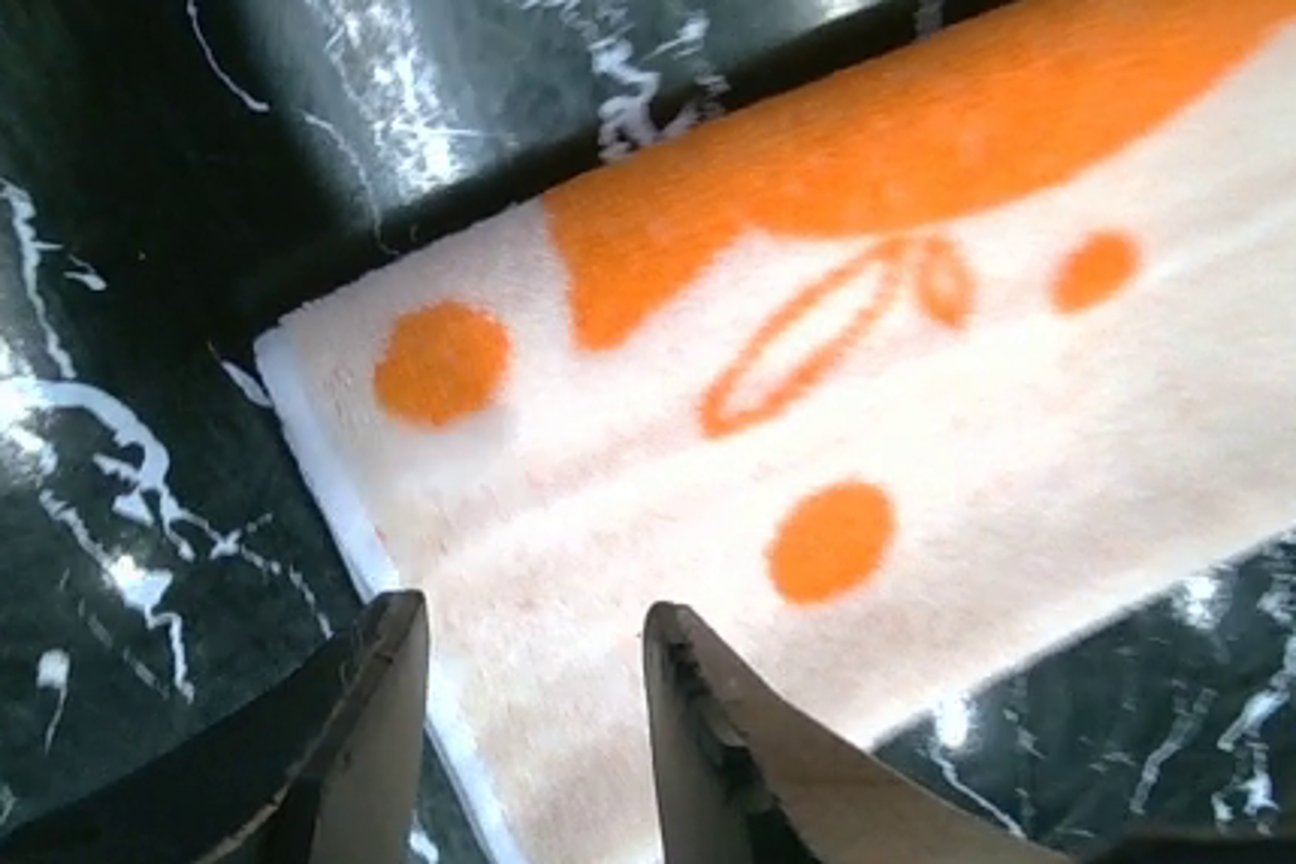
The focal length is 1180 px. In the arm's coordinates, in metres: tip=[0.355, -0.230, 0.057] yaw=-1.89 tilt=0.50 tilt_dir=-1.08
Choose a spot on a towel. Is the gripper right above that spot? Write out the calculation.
Towel: at (956, 345)
Going straight down, the gripper lands at: (443, 472)
Gap right in the image ~ 0.089 m
Gap up in the image ~ 0.011 m
Image right, in the arm's axes = (cos(yaw), sin(yaw)) = (cos(-1.89), sin(-1.89)) = (-0.314, -0.949)
Image up, in the arm's axes = (-sin(yaw), cos(yaw)) = (0.949, -0.314)
Move = gap right * image right + gap up * image up = 0.089 * (-0.314, -0.949) + 0.011 * (0.949, -0.314) = (-0.018, -0.088) m
New position = tip + move = (0.355, -0.230) + (-0.018, -0.088) = (0.337, -0.318) m
Distance to move = sqrt((-0.018)**2 + (-0.088)**2) = 0.090 m
Lined up (within 0.02 m)? 0.090 >= 0.02, so no
